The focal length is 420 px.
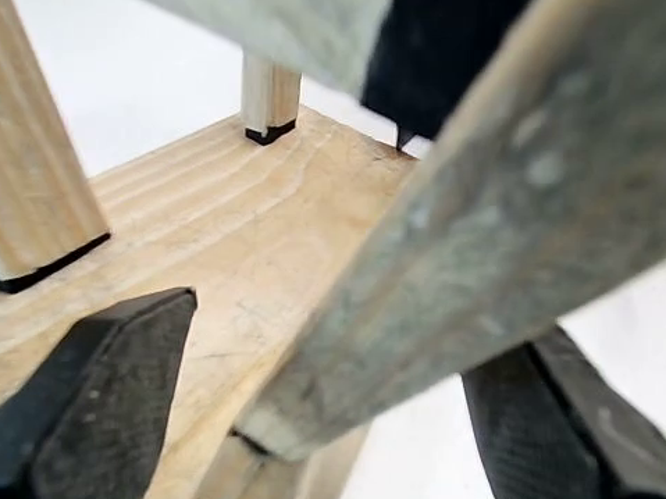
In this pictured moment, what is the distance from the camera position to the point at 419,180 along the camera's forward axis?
0.052 metres

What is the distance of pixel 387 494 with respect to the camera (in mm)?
131

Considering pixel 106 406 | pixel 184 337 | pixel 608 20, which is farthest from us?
pixel 184 337

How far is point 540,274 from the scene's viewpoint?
0.054 meters

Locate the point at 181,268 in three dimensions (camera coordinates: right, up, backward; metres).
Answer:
(-0.054, -0.007, -0.145)

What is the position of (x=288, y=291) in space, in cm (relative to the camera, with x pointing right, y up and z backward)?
(-1.7, -1.6, -15.4)

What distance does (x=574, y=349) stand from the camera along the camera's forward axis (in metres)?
0.066

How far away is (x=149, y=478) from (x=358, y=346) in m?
0.045

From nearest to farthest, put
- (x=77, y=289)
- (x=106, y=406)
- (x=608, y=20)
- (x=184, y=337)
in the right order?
(x=608, y=20) < (x=106, y=406) < (x=184, y=337) < (x=77, y=289)

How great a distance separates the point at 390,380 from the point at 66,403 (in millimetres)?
49

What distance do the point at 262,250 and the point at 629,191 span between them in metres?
0.135

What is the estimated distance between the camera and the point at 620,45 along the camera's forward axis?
1.50 inches

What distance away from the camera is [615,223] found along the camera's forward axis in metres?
0.047

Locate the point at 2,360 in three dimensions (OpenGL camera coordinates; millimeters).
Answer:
(-87, -29, -105)

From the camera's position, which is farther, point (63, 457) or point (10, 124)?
point (10, 124)

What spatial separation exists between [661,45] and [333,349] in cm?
5.7

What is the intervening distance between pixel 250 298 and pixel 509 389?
9.5 centimetres

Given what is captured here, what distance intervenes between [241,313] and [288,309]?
1.7 cm

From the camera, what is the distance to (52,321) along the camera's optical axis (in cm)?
12.9

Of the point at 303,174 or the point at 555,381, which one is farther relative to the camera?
the point at 303,174

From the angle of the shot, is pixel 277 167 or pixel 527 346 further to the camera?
pixel 277 167

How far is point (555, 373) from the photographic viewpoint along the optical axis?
62mm

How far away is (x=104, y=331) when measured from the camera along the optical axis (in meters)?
0.064
